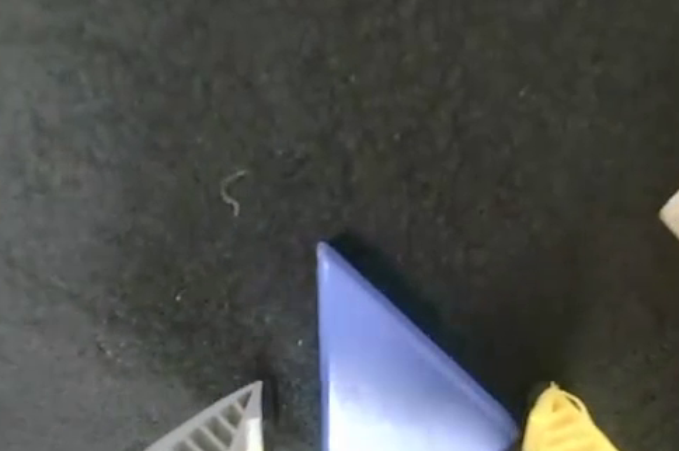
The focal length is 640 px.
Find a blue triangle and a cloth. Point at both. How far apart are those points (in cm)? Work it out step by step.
Blue triangle: at (389, 416), depth ~ 10.5 cm
Cloth: at (79, 146), depth ~ 8.8 cm
Offset across the image ~ 6.1 cm
Depth offset = 10.5 - 8.8 = 1.7 cm
Distance = sqrt(offset across the image**2 + depth offset**2) = sqrt(6.1**2 + 1.7**2) = 6.3 cm
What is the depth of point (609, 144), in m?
0.091
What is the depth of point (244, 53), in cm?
8.3
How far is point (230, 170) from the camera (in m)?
0.089
